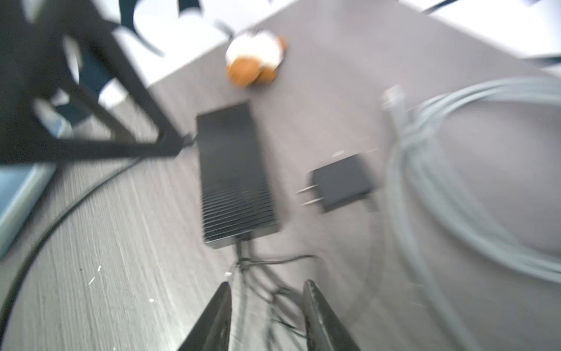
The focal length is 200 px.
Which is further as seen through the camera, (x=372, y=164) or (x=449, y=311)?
(x=372, y=164)

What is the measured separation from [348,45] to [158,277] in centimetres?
35.9

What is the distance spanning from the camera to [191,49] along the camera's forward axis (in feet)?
1.22

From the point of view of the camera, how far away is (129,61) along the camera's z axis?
0.09 metres

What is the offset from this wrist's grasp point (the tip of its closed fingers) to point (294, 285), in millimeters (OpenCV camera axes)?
(23, 36, 73)

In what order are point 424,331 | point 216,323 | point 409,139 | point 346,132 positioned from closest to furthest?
point 216,323 → point 424,331 → point 409,139 → point 346,132

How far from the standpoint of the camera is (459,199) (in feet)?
0.54

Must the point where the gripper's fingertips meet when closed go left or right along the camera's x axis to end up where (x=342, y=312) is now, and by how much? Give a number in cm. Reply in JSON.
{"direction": "right", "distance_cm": 6.0}

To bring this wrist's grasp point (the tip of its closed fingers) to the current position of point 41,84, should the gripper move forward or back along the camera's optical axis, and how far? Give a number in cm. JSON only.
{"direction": "back", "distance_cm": 2.8}

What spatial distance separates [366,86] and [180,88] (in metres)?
0.26

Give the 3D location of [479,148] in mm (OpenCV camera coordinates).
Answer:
(212, -27, 197)

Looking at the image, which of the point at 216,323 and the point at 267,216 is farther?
the point at 267,216

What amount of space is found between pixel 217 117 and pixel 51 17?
16.1 centimetres

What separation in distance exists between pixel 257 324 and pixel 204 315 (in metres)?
0.11

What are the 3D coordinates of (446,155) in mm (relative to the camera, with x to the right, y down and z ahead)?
(180, -20, 198)

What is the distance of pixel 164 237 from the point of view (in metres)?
0.20

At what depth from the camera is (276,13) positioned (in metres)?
0.34

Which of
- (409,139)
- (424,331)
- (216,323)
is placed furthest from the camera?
(409,139)

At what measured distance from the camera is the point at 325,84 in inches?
10.14

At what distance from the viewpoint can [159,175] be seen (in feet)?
0.76

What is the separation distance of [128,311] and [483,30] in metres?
0.52

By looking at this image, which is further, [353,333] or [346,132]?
[346,132]

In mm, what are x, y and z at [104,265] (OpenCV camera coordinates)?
(-165, 82, 197)

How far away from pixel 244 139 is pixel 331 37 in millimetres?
220

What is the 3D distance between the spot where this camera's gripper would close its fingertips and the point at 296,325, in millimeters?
89

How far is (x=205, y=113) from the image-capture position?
22.6 centimetres

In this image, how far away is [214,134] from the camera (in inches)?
8.35
